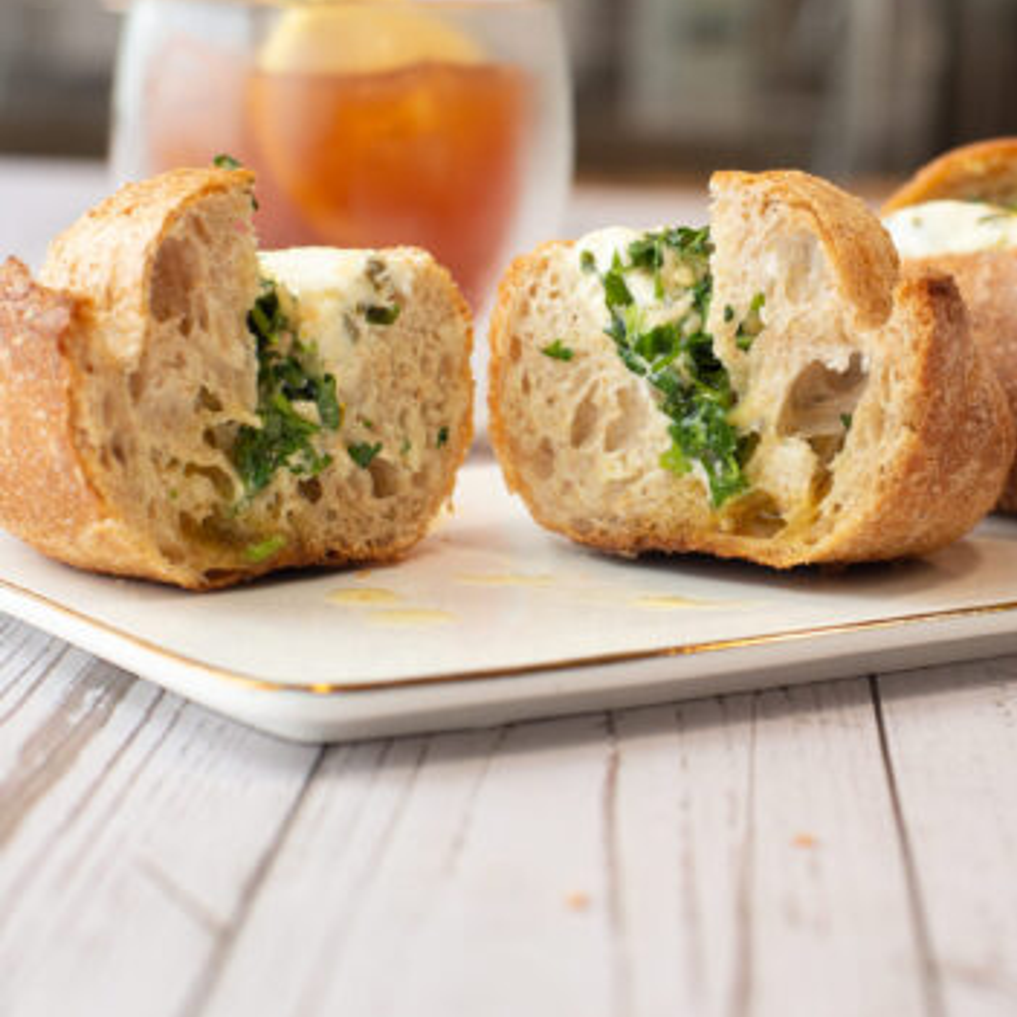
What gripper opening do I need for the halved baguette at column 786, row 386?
Approx. 0.085 m
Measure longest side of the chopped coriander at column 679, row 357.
Approx. 0.046 m
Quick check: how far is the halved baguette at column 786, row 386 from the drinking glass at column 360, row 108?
Approx. 0.141 m
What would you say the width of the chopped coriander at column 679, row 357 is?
Approx. 0.024 m
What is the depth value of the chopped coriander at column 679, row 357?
Approx. 0.527 m
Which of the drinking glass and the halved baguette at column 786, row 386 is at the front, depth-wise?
The halved baguette
